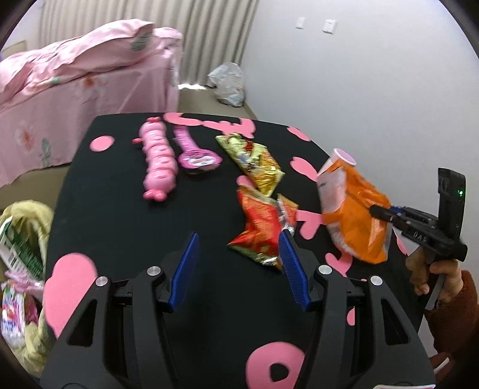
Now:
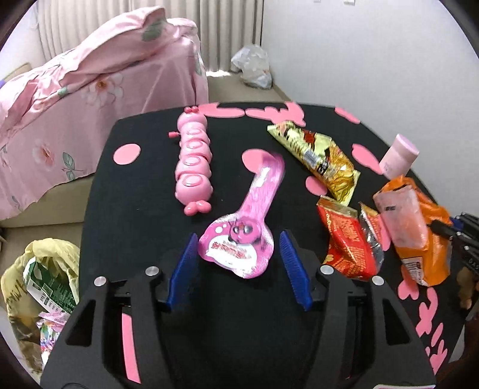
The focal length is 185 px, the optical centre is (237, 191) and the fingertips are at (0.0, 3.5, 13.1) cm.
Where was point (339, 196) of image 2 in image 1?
[264, 189]
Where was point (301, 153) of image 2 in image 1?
[236, 155]
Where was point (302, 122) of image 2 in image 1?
[250, 135]
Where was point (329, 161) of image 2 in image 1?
[260, 163]
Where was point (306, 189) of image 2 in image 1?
[236, 183]
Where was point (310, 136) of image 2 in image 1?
[250, 145]
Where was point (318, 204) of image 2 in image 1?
[238, 191]
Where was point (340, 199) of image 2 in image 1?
[265, 192]
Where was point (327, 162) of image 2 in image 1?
[258, 164]
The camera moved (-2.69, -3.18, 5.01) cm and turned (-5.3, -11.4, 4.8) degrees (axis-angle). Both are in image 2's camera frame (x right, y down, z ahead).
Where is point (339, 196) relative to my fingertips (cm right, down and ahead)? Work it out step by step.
Same point in image 1: (264, 189)
Lens distortion: too large to triangulate
Depth ≈ 16.3 cm
Right of the camera ≈ 10.2 cm
Down from the camera ≈ 0.5 cm
From the fingertips = (right, down, depth) − fingertips = (10.2, 0.5, 16.3) − (0.0, 3.5, 13.1) = (10.2, -3.0, 3.2) cm
Between the fingers? no
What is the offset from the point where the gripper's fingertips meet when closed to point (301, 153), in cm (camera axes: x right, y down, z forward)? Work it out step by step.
Same point in image 1: (236, 155)
Lens distortion: too large to triangulate
Depth ≈ 19.6 cm
Right of the camera ≈ 7.2 cm
Down from the camera ≈ -4.2 cm
From the fingertips = (right, down, depth) − fingertips = (7.2, -4.2, 19.6) − (0.0, 3.5, 13.1) = (7.2, -7.7, 6.5) cm
Between the fingers? no
